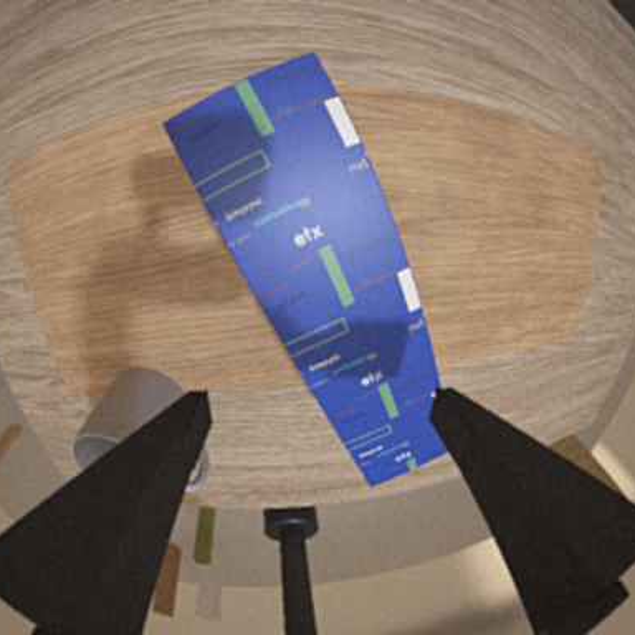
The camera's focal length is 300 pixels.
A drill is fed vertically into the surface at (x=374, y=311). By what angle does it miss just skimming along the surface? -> About 90°
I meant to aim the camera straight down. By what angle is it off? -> About 25°
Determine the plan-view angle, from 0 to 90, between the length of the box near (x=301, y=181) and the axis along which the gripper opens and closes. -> About 64°
